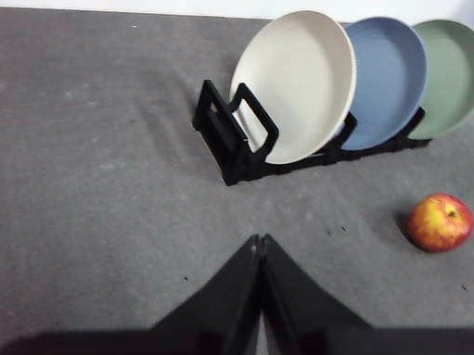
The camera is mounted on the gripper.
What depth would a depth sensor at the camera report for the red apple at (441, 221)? approximately 20.4 inches
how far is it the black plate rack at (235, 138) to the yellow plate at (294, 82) approximately 4.6 inches
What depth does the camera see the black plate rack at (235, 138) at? approximately 21.0 inches
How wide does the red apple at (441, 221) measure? approximately 3.2 inches
